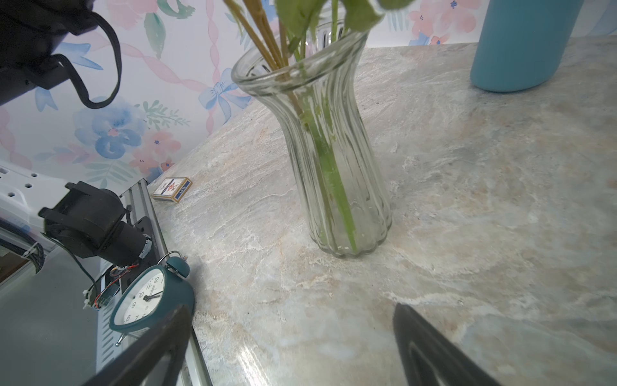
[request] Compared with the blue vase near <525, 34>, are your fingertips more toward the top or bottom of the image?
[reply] bottom
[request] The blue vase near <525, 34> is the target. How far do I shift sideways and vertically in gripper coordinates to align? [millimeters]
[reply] right by 305, up by 132
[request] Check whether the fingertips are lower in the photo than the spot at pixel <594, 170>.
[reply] yes
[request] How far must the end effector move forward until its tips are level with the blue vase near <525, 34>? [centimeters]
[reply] 26.9
